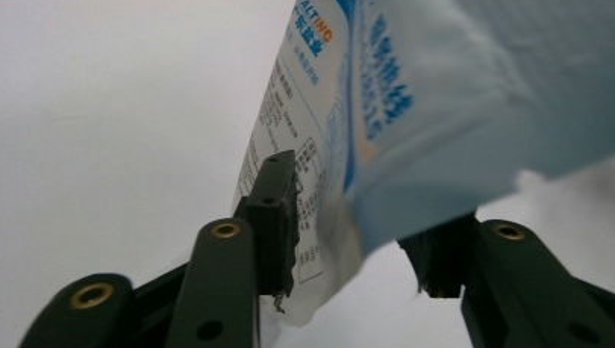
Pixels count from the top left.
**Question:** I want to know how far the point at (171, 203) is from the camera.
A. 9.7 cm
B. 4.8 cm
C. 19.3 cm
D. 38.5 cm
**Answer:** C

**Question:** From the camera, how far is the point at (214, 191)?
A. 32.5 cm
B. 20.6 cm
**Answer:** B

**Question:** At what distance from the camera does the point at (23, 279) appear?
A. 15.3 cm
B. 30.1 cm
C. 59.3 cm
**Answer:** A

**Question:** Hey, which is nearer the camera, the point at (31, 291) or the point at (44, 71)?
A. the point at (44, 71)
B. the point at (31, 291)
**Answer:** B

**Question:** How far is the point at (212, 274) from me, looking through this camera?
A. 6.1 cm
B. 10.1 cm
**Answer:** A

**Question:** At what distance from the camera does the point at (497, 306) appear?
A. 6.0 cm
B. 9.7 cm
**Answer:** A

